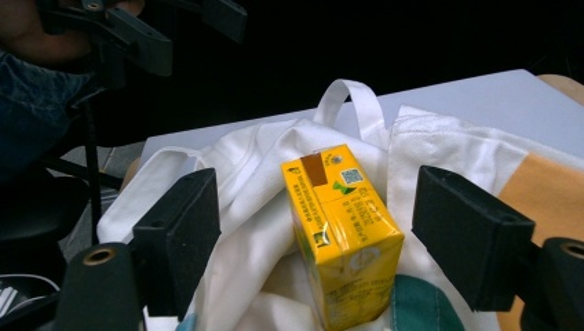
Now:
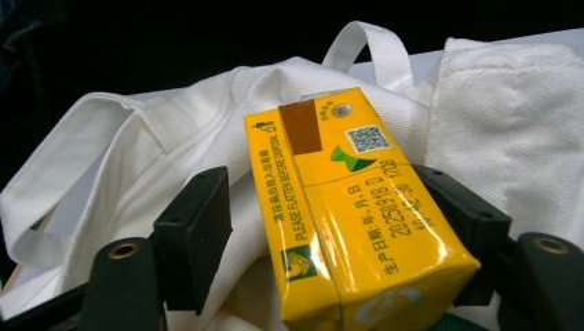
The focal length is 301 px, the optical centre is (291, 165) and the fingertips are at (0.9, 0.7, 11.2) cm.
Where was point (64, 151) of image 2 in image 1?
[144, 187]
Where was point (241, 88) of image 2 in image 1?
[265, 138]
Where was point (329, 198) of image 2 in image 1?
[334, 208]
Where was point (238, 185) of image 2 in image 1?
[268, 205]
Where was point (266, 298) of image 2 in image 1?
[289, 285]
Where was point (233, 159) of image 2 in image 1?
[266, 188]
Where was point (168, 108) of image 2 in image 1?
[215, 153]
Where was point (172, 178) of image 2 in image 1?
[223, 202]
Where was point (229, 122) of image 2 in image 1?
[262, 163]
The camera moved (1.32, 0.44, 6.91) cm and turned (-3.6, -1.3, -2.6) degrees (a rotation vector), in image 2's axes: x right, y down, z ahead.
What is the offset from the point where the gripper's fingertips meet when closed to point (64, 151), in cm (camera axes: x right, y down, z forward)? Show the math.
In image 1: (144, 187)
Lens distortion: small
With the camera's turn undone = (144, 187) rotated by (3.6, 1.3, 2.6) degrees = (152, 161)
Shift in x = 152 − 64 = 88 px
Pixels from centre = 152 − 291 = -139 px
Depth = (focal length × move right − pixels from centre × move ahead) ÷ shift = (301 × 1.32 − (-139) × 6.91) ÷ 88 = (397.32 − (-960.49)) ÷ 88 = 1357.81 ÷ 88 = 15.4 cm
Right of the camera ≈ -11.8 cm
Down from the camera ≈ -0.7 cm
Offset = (right, down, depth) − fingertips = (-11.8, -0.7, 15.4) − (0.9, 0.7, 11.2) = (-12.7, -1.4, 4.2) cm
Would closing now pinch that exact spot? no
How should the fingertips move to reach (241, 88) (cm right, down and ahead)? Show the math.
In image 1: (265, 138)
Lens distortion: small
With the camera's turn undone = (265, 138) rotated by (3.6, 1.3, 2.6) degrees = (273, 118)
Shift in x = 273 − 241 = 32 px
Pixels from centre = 273 − 291 = -18 px
Depth = (focal length × move right − pixels from centre × move ahead) ÷ shift = (301 × 1.32 − (-18) × 6.91) ÷ 32 = (397.32 − (-124.38)) ÷ 32 = 521.7 ÷ 32 = 16.3 cm
Right of the camera = (x − centre x) × depth ÷ focal length = (241 − 291) × 16.3 ÷ 301 = -2.7 cm
Down from the camera = (y − centre y) × depth ÷ focal length = (88 − 165) × 16.3 ÷ 301 = -4.2 cm
Offset = (right, down, depth) − fingertips = (-2.7, -4.2, 16.3) − (0.9, 0.7, 11.2) = (-3.6, -4.9, 5.1) cm
Would closing now pinch that exact spot? no
